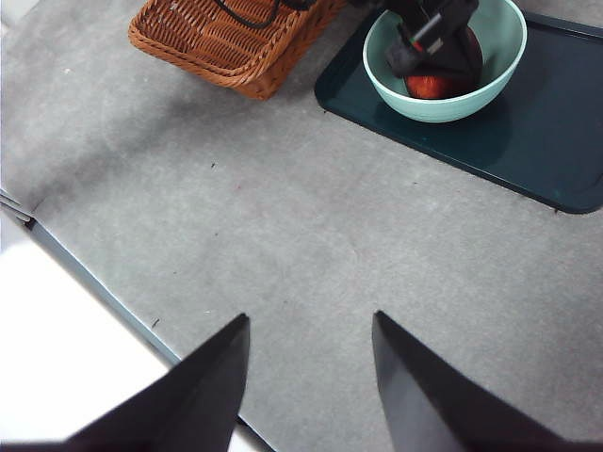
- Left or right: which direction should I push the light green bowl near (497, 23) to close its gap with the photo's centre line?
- Left
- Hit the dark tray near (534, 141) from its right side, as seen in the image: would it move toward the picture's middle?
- Yes
